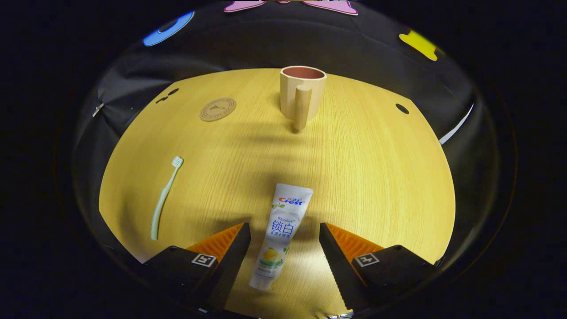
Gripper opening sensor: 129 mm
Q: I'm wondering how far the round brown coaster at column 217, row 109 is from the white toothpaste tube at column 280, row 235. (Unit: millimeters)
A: About 315 millimeters
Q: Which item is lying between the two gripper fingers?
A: The toothpaste tube
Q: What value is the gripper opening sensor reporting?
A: The gripper opening sensor reports 129 mm.
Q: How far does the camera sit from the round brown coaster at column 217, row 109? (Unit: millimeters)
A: About 287 millimeters
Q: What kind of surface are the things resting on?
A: A light wooden tabletop
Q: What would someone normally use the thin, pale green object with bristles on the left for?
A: It is normally used for brushing teeth.
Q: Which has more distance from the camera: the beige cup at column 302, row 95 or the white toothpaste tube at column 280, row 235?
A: The beige cup
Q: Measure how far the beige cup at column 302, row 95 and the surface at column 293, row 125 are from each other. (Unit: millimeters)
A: About 68 millimeters
